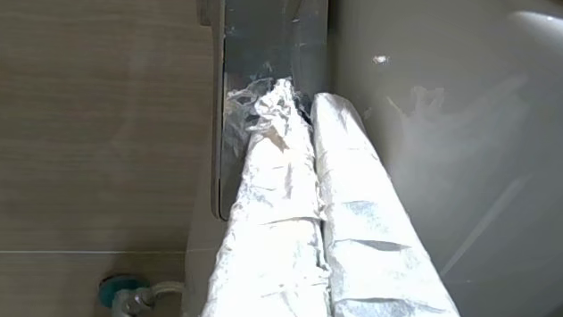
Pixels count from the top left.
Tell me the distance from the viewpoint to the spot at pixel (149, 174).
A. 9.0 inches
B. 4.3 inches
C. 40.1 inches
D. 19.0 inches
D
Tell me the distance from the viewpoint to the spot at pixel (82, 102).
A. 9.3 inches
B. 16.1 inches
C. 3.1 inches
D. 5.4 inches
B
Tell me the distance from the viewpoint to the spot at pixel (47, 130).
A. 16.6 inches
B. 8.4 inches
A
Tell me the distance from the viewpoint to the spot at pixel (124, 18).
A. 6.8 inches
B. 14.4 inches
B
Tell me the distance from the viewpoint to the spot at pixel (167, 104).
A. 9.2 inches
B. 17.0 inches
B
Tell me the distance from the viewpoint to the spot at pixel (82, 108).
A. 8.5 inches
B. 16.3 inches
B
